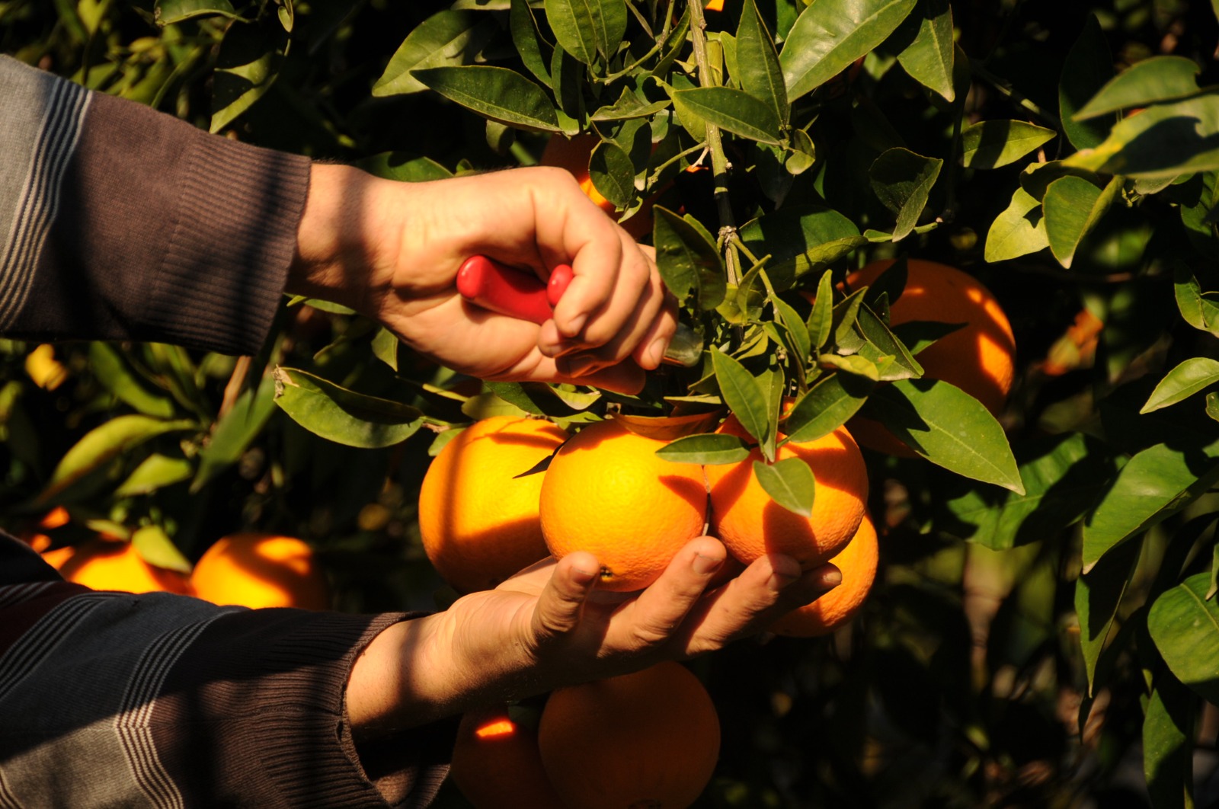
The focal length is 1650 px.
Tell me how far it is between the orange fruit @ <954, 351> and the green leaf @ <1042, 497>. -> I'd say 9.4 centimeters.
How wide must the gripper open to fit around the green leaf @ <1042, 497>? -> Close to 4.2 centimeters.
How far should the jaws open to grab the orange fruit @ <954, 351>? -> Looks like 8.1 centimeters.
